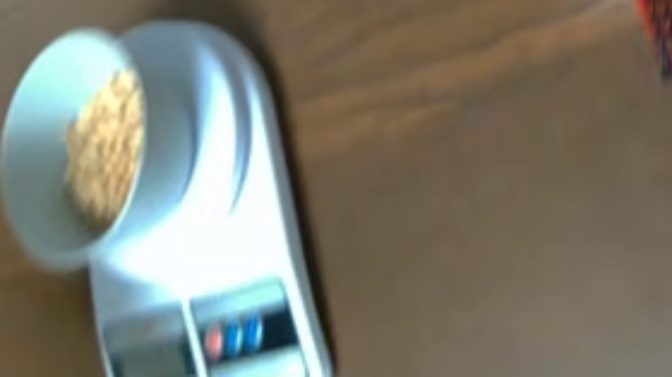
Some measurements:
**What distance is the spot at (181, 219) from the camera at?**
16.3 in

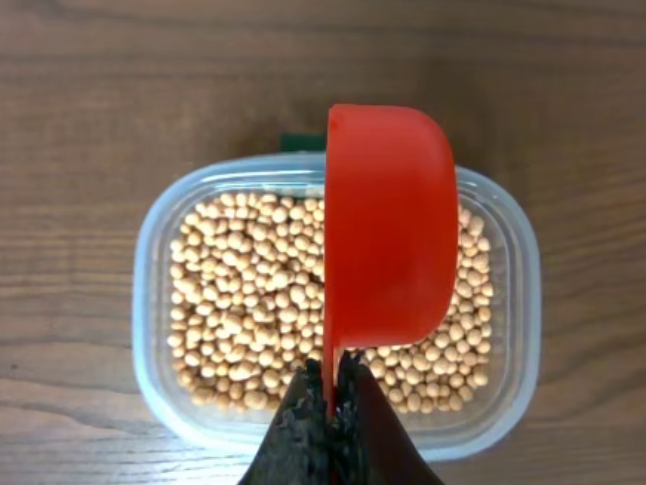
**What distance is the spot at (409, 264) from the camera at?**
3.6 in

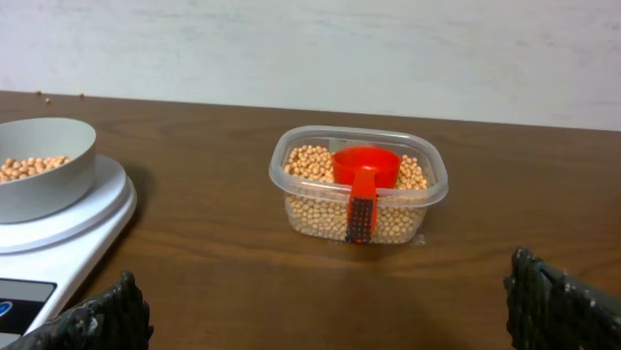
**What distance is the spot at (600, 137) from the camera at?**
22.5 in

